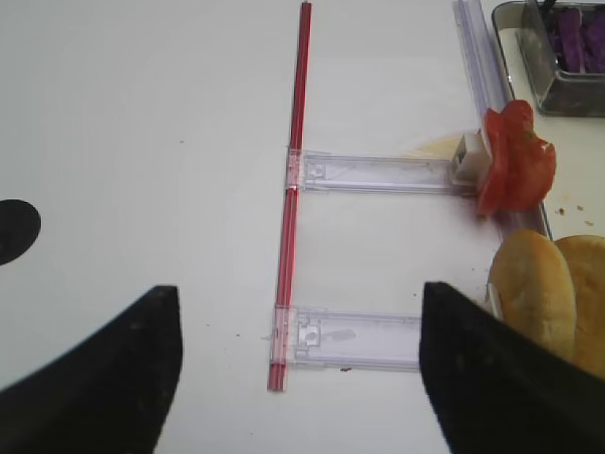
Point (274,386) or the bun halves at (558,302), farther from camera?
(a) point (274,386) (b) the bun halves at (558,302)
(a) point (274,386)
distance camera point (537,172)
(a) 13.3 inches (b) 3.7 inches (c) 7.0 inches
(a) 13.3 inches
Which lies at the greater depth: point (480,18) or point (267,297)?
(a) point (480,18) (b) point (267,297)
(a) point (480,18)
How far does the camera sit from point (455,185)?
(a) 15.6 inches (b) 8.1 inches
(a) 15.6 inches
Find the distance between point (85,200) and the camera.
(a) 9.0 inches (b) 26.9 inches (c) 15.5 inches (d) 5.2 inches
(c) 15.5 inches
